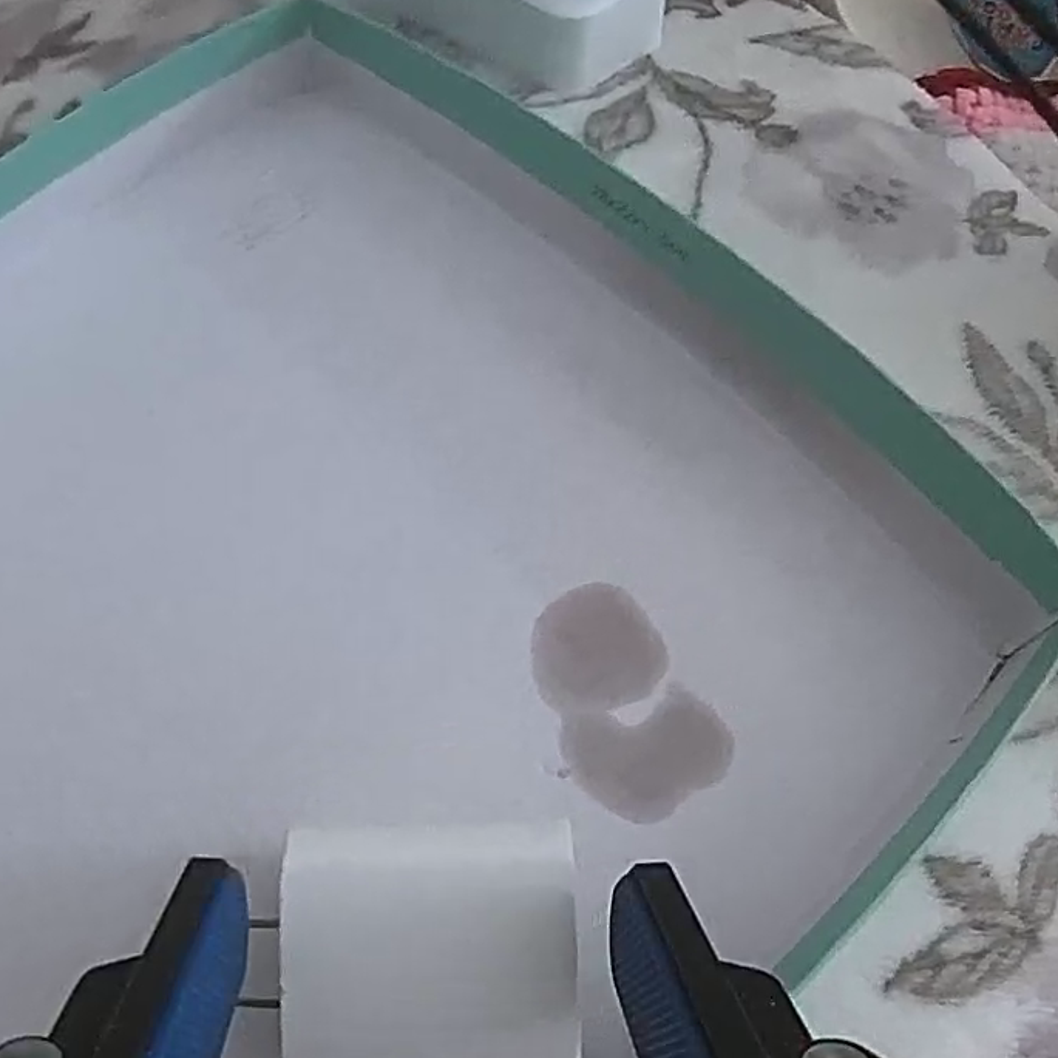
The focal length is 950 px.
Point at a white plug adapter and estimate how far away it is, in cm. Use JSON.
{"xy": [433, 959], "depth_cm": 12.5}
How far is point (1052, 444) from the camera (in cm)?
18.3
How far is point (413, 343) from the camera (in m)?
0.20
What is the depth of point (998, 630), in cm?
16.3
